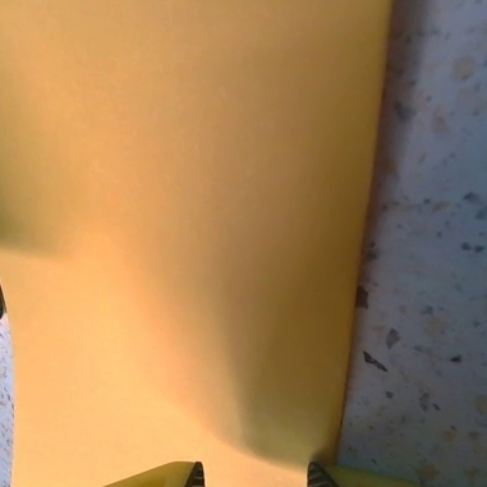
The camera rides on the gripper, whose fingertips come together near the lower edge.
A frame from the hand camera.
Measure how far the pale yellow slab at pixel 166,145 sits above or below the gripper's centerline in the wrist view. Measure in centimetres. 5.9 cm up
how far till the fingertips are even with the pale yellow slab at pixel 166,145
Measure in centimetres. 1.5 cm
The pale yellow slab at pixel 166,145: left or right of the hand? left
